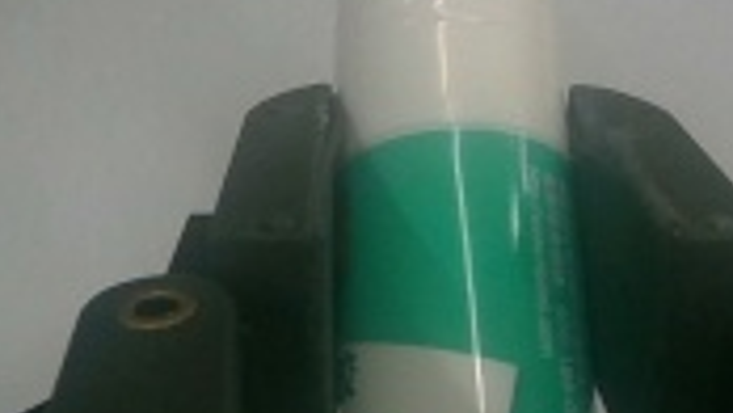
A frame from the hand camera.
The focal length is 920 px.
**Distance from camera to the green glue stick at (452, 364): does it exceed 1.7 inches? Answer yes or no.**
yes

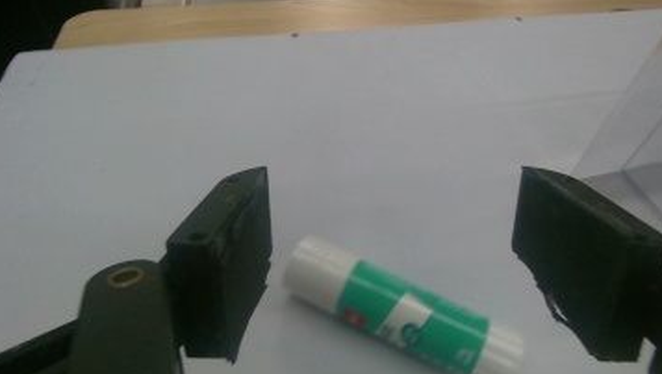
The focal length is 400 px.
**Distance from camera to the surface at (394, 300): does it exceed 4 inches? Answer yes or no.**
yes

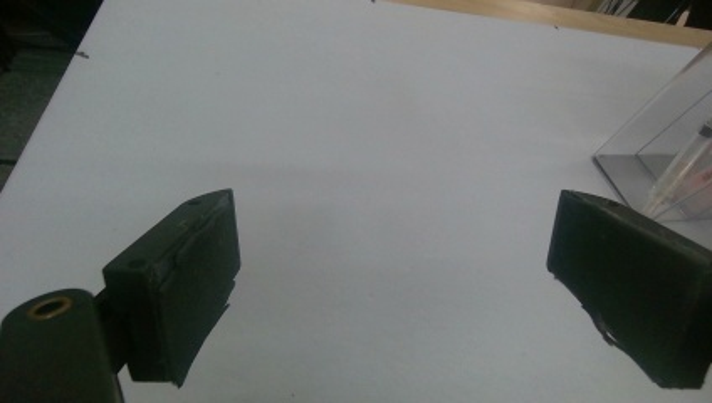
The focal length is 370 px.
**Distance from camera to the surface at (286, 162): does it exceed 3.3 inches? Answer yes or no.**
yes

